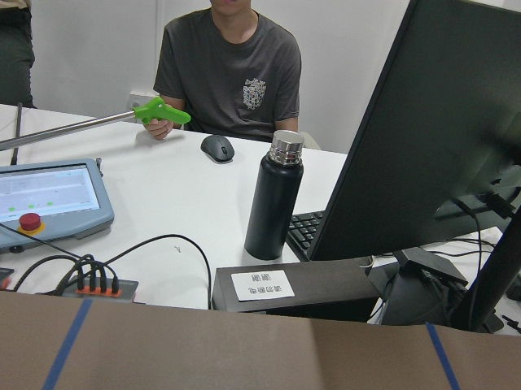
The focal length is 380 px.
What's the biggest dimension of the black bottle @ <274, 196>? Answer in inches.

9.1 inches

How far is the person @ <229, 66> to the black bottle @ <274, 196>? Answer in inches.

28.7 inches

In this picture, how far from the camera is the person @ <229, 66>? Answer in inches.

46.6 inches

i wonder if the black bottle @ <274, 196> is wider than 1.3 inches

yes

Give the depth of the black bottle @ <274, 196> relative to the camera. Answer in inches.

23.3 inches

